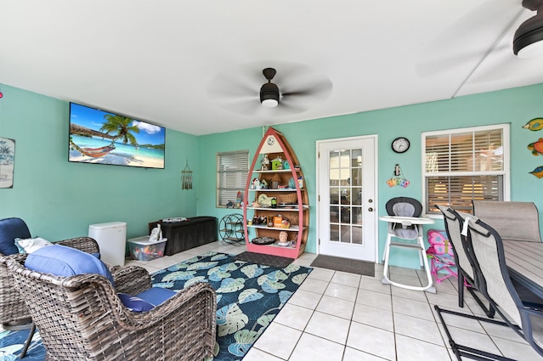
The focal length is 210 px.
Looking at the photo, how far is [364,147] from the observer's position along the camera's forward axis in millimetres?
3709

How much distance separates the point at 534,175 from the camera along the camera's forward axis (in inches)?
107

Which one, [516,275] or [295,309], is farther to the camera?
[295,309]

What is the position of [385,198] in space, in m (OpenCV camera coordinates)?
(1.92, 0.30, 3.54)

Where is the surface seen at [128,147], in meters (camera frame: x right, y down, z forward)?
(-2.62, -0.61, 3.85)

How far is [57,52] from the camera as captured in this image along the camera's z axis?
81.7 inches

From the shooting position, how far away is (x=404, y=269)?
3322 millimetres

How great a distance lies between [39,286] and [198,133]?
465 centimetres

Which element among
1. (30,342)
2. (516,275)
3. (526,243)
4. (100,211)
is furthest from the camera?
(100,211)

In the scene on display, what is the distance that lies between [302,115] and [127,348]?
3.75 metres

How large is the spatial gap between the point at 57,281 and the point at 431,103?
4457 mm

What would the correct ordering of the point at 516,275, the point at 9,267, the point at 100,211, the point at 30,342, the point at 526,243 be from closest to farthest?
1. the point at 9,267
2. the point at 516,275
3. the point at 30,342
4. the point at 526,243
5. the point at 100,211

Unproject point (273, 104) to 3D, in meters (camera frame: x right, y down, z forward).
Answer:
(0.02, -0.84, 2.34)

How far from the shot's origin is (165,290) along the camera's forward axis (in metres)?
1.78

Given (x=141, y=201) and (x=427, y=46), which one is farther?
(x=141, y=201)

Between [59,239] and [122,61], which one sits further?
[59,239]

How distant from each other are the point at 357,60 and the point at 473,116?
2190 mm

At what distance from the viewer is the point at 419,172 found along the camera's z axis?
333 cm

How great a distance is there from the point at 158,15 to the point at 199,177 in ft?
13.7

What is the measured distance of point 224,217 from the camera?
5094mm

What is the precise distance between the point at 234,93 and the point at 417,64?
86.1 inches

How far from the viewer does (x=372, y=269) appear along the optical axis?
10.8ft

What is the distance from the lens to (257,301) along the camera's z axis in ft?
7.90
